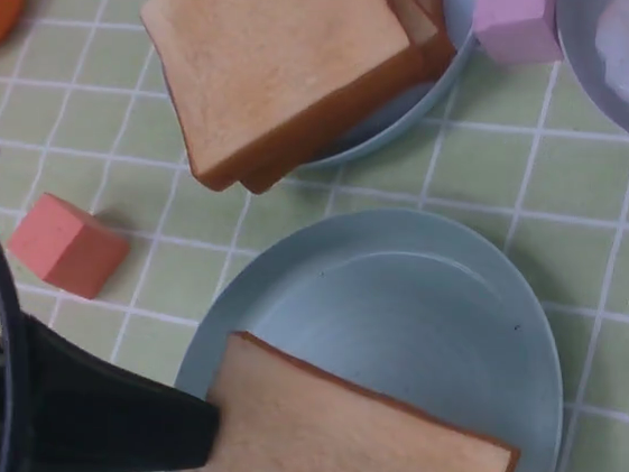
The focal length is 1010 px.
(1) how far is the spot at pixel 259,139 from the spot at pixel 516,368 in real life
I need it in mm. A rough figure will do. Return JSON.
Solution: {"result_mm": 158}
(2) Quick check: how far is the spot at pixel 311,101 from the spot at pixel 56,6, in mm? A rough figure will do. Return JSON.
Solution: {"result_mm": 263}
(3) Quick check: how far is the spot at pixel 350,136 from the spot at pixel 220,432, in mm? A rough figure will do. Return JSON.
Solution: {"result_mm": 182}
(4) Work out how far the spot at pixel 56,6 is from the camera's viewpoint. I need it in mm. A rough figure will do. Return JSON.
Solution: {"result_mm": 664}
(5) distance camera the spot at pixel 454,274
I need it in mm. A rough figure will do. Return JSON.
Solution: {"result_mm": 450}
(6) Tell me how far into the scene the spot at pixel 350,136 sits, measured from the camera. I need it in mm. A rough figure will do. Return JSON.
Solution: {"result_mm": 502}
